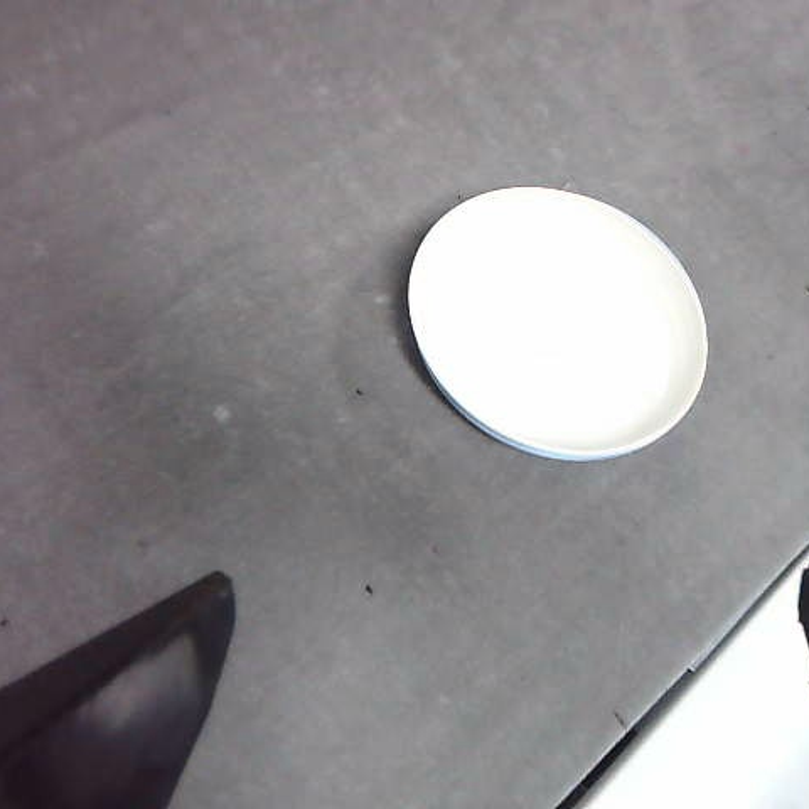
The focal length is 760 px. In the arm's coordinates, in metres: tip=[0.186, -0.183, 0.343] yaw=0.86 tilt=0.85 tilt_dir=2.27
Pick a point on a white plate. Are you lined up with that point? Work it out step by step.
White plate: pixel (558, 319)
Where the gripper would land if lowered straight down: (419, 740)
Gap right in the image ≈ 0.078 m
Gap up in the image ≈ 0.260 m
Image right, in the arm's axes = (cos(yaw), sin(yaw)) = (cos(0.86), sin(0.86)) = (0.652, 0.758)
Image up, in the arm's axes = (-sin(yaw), cos(yaw)) = (-0.758, 0.652)
Move = gap right * image right + gap up * image up = 0.078 * (0.652, 0.758) + 0.260 * (-0.758, 0.652) = (-0.146, 0.229) m
Goal = tip + move = (0.186, -0.183) + (-0.146, 0.229) = (0.040, 0.046) m
Length of the move = sqrt((-0.146)^2 + 0.229^2) = 0.272 m
Lined up (within 0.02 m)? 0.272 >= 0.02, so no
